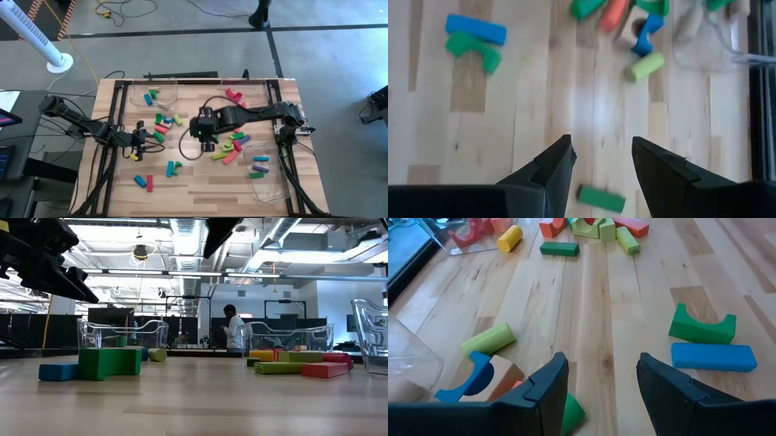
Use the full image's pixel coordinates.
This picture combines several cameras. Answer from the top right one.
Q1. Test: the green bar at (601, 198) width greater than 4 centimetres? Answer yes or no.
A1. no

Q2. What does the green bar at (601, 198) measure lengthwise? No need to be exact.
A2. 3 inches

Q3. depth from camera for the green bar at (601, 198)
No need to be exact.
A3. 12 inches

